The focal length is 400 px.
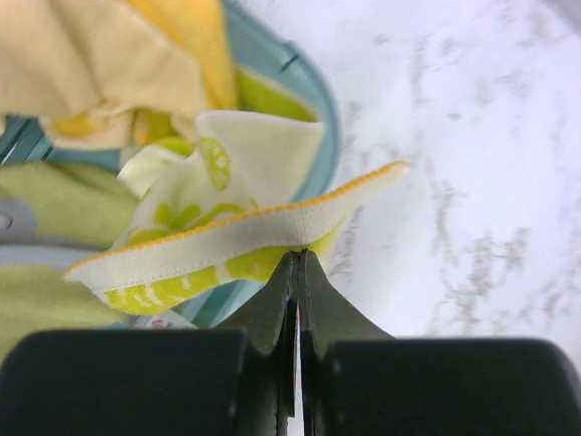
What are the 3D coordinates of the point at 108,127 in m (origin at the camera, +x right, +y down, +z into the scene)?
(-0.140, -0.070, 0.306)

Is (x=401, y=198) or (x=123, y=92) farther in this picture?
(x=401, y=198)

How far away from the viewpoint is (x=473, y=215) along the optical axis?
41.5cm

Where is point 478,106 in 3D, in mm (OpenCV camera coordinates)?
(200, -119, 409)

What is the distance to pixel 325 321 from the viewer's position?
0.085 meters

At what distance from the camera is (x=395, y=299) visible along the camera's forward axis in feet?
1.319

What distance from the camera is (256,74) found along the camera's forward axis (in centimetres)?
30.1

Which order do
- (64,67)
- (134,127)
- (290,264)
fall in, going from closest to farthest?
(290,264) → (64,67) → (134,127)

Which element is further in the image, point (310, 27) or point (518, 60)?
point (518, 60)

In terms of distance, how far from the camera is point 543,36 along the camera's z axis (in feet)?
1.377

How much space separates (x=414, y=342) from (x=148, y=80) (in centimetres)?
30.8

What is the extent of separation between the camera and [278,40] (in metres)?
0.283

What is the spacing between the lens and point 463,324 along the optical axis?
0.420 metres

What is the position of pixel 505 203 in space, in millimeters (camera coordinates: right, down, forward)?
(236, -15, 422)

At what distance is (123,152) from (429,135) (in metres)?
0.291

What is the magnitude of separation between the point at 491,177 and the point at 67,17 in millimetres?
404

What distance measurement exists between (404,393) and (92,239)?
330mm

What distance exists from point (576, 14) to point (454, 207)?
0.861 ft

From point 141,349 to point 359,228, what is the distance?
0.365 metres

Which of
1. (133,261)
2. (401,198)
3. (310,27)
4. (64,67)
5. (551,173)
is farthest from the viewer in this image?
(551,173)

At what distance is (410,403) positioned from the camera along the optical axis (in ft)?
0.103

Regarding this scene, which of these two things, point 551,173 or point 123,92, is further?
point 551,173

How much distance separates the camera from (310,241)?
0.493ft
